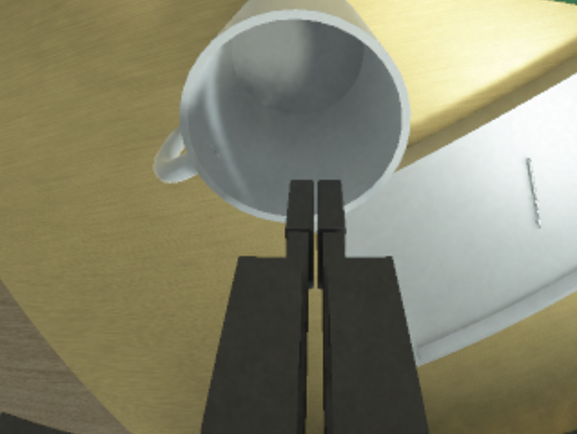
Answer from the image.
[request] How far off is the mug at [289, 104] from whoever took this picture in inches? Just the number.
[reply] 9.6
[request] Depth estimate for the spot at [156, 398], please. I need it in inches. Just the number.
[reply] 17.6
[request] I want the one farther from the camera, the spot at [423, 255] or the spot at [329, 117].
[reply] spot at [423, 255]
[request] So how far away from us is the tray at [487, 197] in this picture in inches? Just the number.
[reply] 11.1
